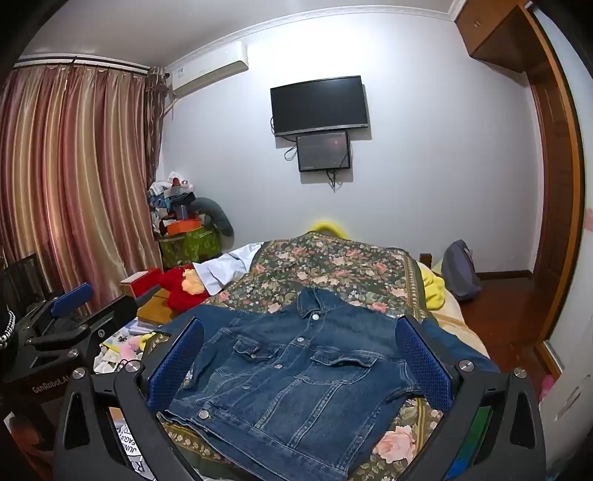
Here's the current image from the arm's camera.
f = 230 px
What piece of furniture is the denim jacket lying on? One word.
bed
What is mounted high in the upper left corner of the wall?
an air conditioner
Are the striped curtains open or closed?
closed
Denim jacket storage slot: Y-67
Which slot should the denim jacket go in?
Y-67
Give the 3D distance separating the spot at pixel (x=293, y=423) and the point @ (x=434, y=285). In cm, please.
about 65.6 centimetres
